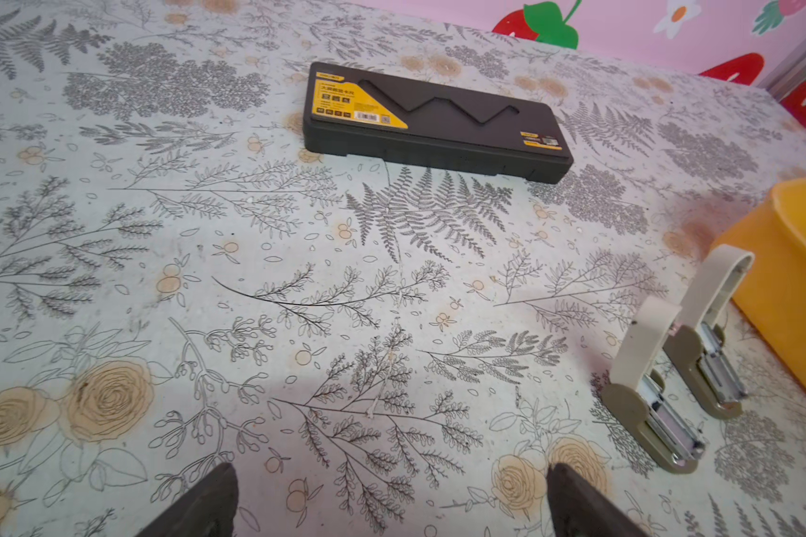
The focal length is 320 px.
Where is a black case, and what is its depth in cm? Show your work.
Pixel: (481, 133)
Endpoints: (304, 105), (565, 142)
Apparent span = sqrt((565 - 304)^2 + (142 - 105)^2) = 264 px
Real span: about 24.4 cm
Distance from the camera = focal length * real span / apparent span = 320 * 24.4 / 264 = 29.6 cm
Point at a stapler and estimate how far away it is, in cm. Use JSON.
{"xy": [633, 399], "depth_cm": 19.7}
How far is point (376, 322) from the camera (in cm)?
21.1
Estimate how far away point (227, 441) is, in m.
0.165
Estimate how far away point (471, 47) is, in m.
0.422
